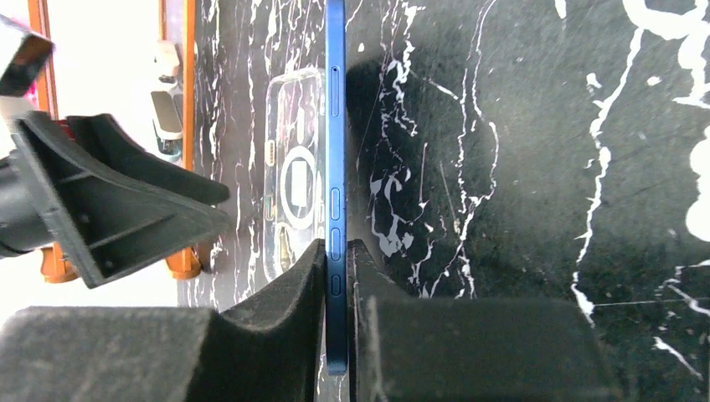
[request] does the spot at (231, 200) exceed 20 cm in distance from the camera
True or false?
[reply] True.
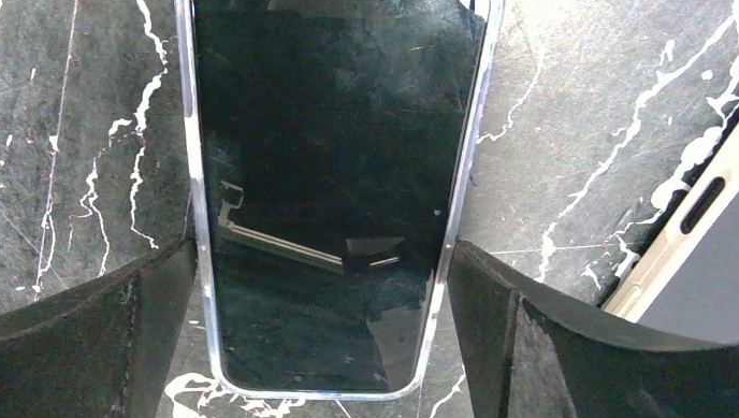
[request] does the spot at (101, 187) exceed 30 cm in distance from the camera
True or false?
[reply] False.
